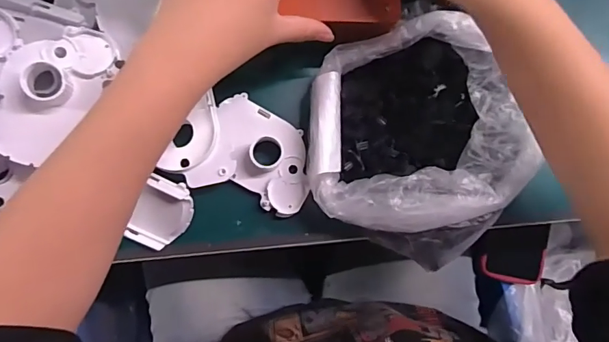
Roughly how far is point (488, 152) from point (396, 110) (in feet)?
0.270

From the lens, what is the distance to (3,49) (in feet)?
1.024

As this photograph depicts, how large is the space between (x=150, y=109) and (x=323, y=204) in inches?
5.69

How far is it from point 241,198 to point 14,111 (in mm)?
175

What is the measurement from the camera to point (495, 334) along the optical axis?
0.560m

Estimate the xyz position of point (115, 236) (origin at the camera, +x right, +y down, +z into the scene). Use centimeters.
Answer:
(-12.2, 4.2, 28.6)

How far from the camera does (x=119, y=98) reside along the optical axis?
0.263 meters

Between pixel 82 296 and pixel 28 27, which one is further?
pixel 28 27

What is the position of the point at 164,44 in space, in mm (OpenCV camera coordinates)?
(-83, -75, 262)

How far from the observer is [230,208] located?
37.3cm

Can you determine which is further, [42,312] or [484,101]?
[484,101]

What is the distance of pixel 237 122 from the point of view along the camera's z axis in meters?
0.366

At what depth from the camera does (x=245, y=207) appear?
37.4 centimetres

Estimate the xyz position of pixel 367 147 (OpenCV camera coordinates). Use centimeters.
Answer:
(5.1, -1.9, 36.1)

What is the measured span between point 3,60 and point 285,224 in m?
0.239

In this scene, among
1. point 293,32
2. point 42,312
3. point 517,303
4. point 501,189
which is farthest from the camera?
point 517,303

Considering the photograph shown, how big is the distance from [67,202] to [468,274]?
18.29 inches

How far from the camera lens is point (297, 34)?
1.012ft

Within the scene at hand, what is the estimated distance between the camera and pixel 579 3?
16.66 inches

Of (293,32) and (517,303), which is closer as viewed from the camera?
(293,32)

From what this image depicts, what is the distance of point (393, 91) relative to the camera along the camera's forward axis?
376 millimetres

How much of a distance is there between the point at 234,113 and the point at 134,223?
0.120 metres

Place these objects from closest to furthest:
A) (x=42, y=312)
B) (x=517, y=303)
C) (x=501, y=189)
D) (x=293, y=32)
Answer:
(x=42, y=312) → (x=293, y=32) → (x=501, y=189) → (x=517, y=303)
